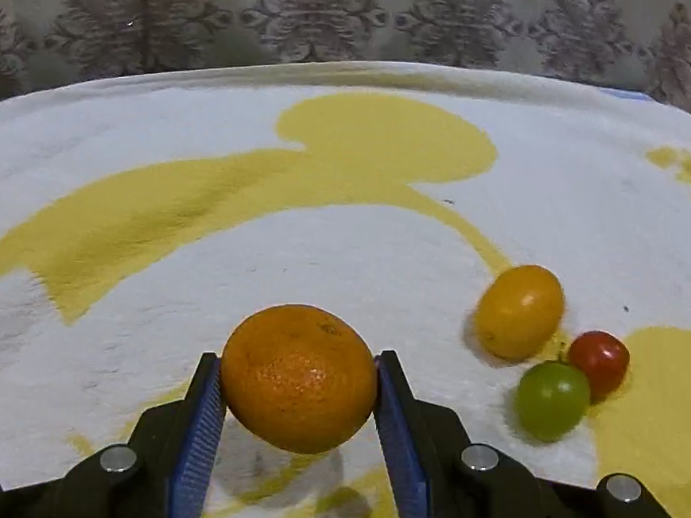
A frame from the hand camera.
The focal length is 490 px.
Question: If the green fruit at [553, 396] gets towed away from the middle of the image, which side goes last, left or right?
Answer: Left

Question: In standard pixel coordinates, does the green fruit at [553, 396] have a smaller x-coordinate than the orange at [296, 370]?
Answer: No

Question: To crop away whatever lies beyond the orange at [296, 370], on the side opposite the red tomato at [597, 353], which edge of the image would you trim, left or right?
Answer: Left

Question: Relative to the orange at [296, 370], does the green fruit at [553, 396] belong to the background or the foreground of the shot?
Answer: The background

